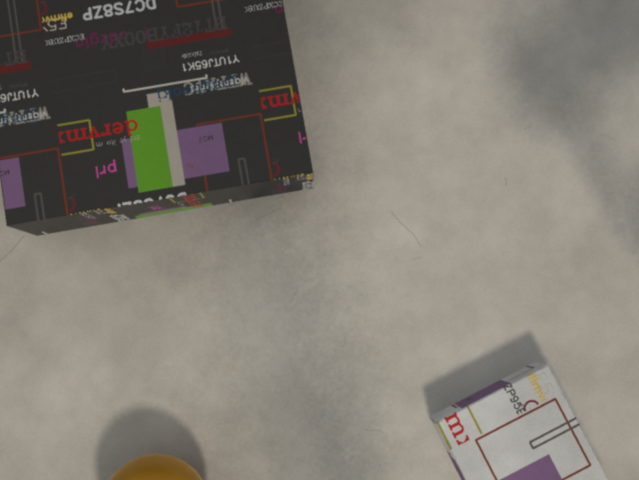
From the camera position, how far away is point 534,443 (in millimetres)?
450

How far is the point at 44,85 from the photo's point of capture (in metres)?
0.446

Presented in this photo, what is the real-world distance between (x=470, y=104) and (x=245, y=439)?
0.246 m

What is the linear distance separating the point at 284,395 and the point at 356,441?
50 millimetres

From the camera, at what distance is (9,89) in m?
0.445

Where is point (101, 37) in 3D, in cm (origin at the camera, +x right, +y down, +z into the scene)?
(-12.3, -11.4, 44.9)

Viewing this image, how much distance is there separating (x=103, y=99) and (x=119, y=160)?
3.6 centimetres

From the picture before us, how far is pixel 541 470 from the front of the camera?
448 mm

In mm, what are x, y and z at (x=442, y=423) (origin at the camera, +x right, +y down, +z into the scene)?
(69, 103, 450)

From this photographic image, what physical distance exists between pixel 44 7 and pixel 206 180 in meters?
0.136

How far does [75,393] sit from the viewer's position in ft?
1.569

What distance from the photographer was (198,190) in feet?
1.445

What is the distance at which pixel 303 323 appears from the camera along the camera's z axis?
0.484 meters

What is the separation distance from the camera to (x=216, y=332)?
483 mm

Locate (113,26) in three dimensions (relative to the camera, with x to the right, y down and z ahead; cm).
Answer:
(-11.6, -12.0, 45.0)

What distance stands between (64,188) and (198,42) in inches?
4.35

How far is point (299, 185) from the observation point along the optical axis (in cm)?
47.3
